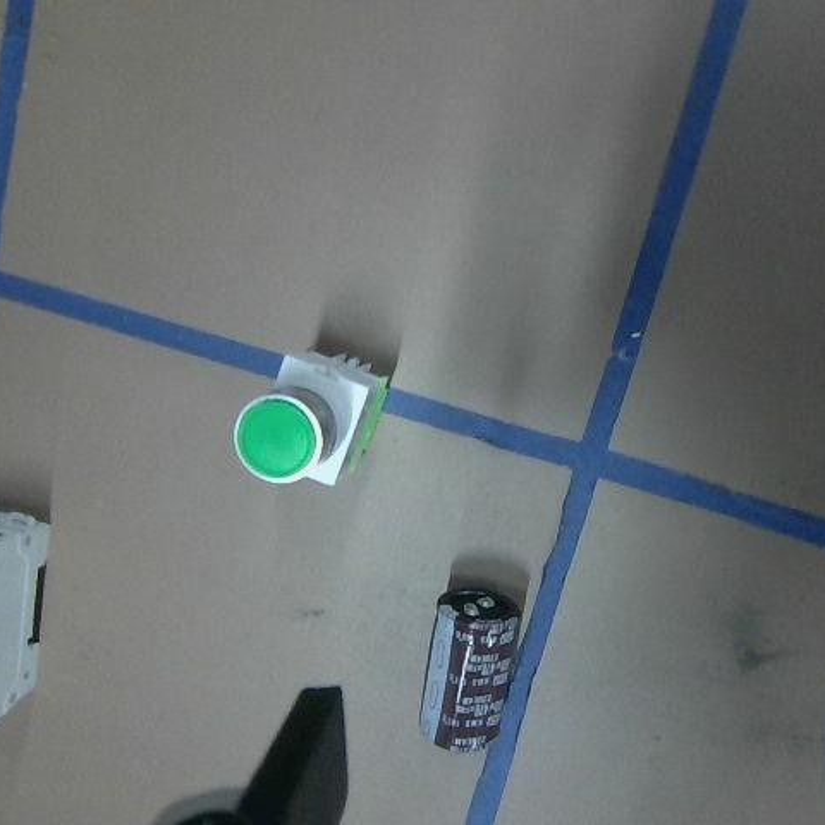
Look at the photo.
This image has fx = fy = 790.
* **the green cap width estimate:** 0.9 inches
